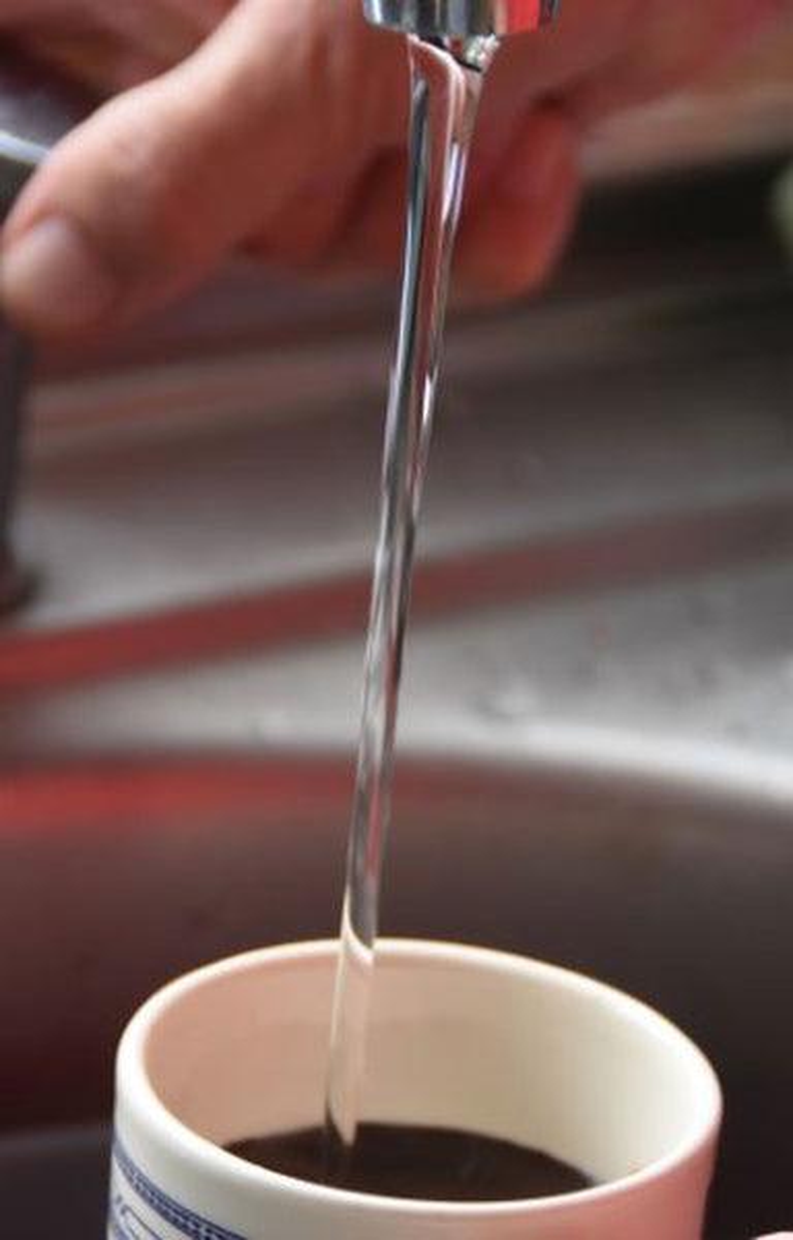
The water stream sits 56.9 centimetres from the camera.
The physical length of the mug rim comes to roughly 8.0 centimetres.
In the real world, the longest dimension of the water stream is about 15.7 centimetres.
